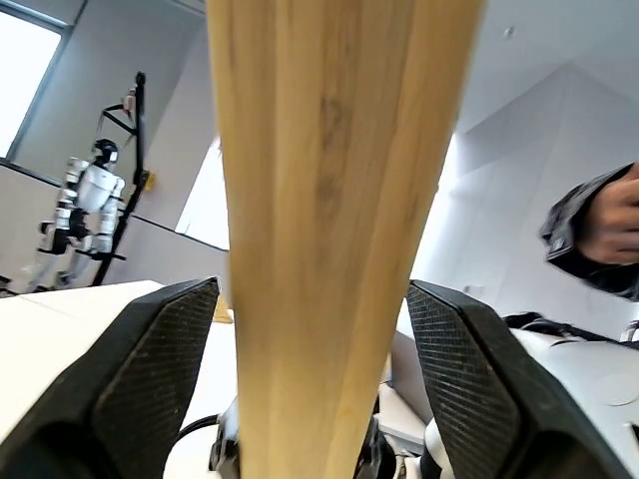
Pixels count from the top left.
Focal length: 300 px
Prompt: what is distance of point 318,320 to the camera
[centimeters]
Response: 8.2 cm

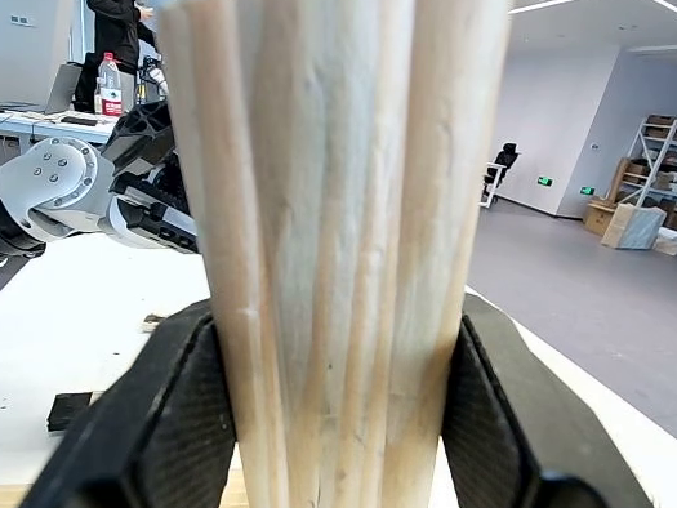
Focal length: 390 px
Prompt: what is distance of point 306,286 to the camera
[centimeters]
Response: 6.6 cm

